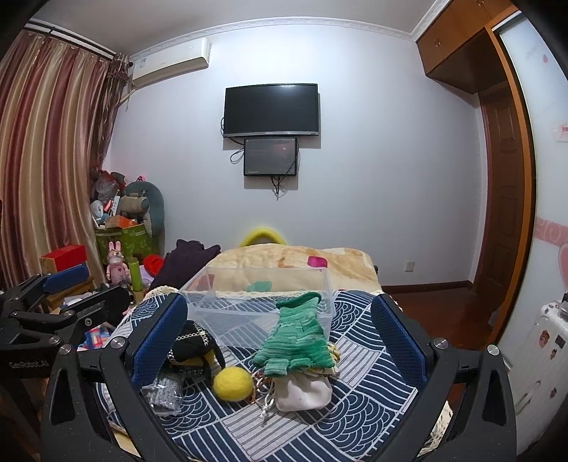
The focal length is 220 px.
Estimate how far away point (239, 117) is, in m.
1.477
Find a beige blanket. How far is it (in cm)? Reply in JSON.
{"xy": [350, 267], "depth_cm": 87.8}
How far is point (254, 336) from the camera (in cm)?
29.4
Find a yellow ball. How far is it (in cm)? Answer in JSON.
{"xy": [233, 382], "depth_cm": 20.3}
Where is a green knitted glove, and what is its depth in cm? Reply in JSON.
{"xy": [296, 344], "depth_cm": 19.2}
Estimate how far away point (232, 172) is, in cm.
164.3
